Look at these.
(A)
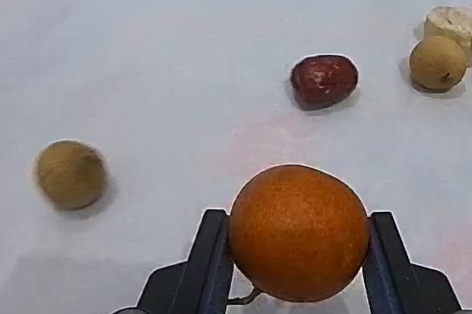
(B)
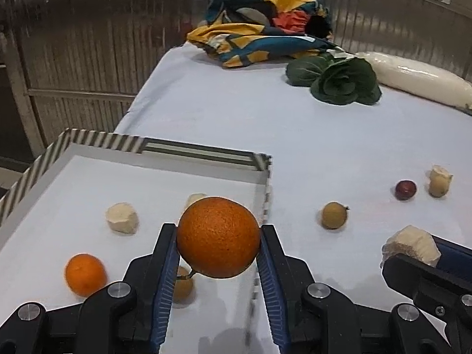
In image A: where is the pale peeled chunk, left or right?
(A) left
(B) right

(B) right

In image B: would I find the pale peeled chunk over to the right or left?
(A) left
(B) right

(A) left

